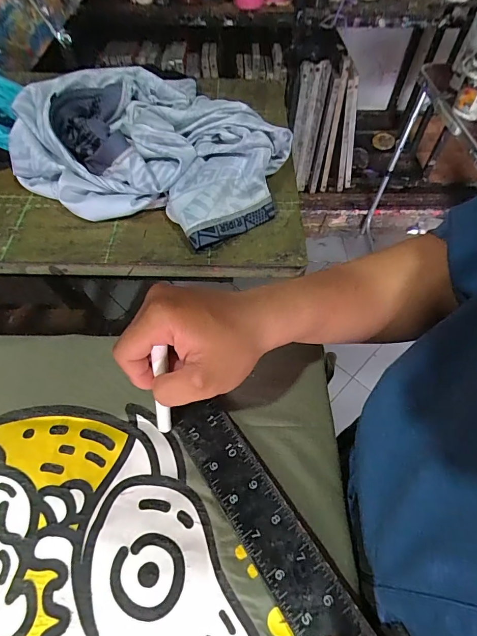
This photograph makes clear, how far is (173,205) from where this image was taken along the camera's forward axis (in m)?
0.38

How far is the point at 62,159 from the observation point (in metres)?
0.40

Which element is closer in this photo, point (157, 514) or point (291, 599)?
point (291, 599)

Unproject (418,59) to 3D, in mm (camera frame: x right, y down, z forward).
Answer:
(1041, -1488, 2180)

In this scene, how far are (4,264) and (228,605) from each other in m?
0.35

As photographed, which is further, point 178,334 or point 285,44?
point 285,44

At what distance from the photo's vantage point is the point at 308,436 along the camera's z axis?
0.873 ft

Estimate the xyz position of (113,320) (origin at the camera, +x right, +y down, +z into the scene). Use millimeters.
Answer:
(-435, 8, 1279)

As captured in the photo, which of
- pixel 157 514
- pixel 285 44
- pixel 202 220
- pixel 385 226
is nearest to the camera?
pixel 157 514

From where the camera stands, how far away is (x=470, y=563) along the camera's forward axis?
0.503ft

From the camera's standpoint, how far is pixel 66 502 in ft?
0.78

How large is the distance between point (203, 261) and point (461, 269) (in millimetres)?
220

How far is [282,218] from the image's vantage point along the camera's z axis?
1.334 feet

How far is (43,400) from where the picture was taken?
27.7 cm

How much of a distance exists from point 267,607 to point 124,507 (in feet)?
0.35

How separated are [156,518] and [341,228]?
179.4cm

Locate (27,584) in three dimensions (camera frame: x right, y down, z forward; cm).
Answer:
(-12.6, 16.0, 21.3)

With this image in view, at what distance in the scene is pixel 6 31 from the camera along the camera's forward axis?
122.7cm

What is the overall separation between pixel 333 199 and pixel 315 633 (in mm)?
1819

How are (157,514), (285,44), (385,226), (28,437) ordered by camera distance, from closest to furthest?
(157,514) < (28,437) < (285,44) < (385,226)

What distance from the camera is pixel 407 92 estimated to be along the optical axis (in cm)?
237.6

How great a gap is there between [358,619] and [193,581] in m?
0.10

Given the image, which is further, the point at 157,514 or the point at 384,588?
the point at 157,514
